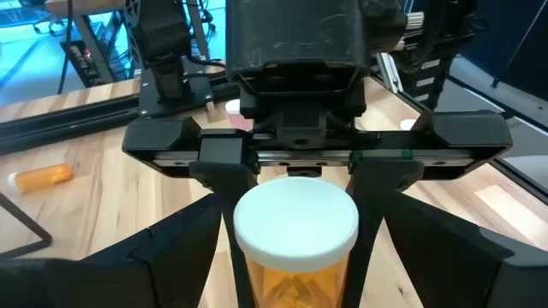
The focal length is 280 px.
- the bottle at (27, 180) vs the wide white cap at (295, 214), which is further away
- Looks like the bottle.
